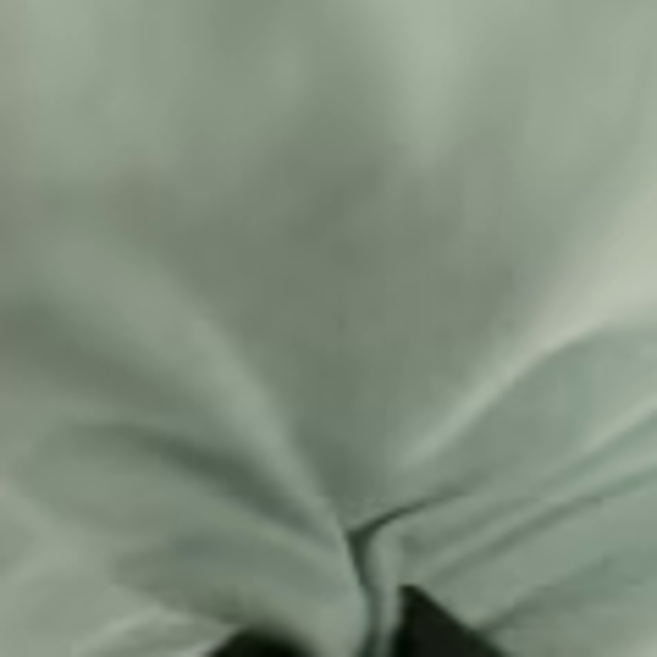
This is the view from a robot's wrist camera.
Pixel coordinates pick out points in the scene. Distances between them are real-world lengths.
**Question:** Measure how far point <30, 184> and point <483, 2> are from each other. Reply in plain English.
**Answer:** Roughly 6.5 cm.

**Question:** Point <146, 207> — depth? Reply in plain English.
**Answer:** 17.1 cm from the camera.

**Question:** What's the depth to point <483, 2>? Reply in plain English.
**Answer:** About 18.1 cm from the camera.

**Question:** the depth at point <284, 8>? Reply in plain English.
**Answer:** About 16.5 cm.

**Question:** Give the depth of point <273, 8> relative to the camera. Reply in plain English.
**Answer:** That's 16.5 cm.

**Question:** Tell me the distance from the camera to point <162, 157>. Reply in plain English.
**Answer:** 16.9 cm from the camera.

